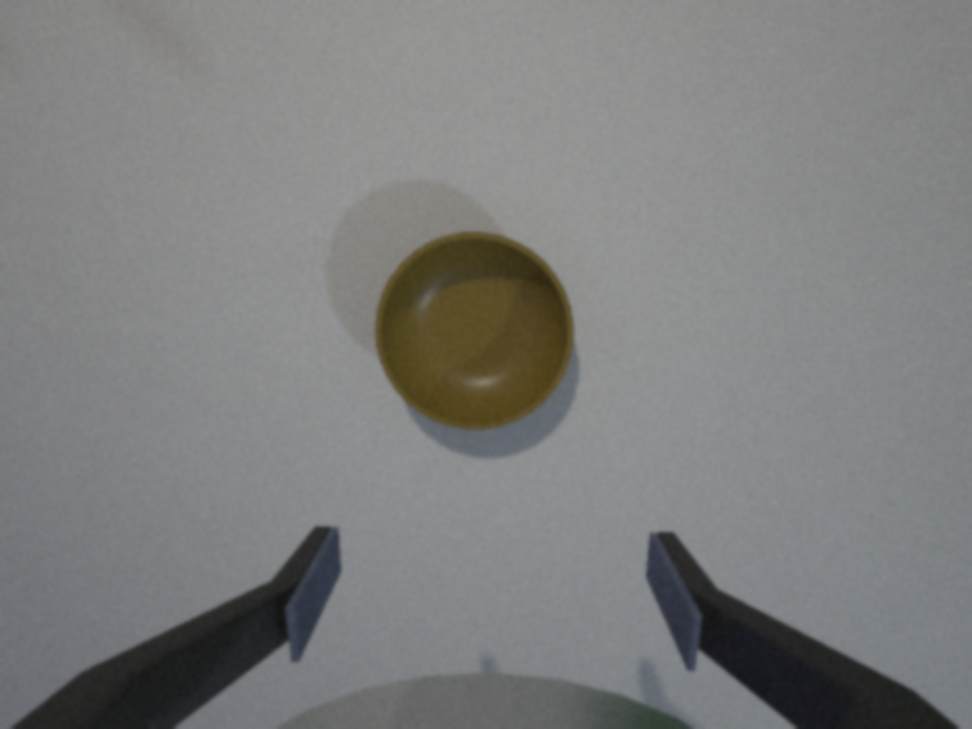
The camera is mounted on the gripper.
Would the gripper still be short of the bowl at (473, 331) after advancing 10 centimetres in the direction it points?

yes

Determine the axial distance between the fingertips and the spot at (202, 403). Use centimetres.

about 16.8 centimetres

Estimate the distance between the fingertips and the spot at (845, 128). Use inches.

about 10.6 inches

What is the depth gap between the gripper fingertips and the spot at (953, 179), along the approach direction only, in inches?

about 6.6 inches

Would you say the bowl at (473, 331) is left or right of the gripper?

left

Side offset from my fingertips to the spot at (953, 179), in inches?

8.9 inches right

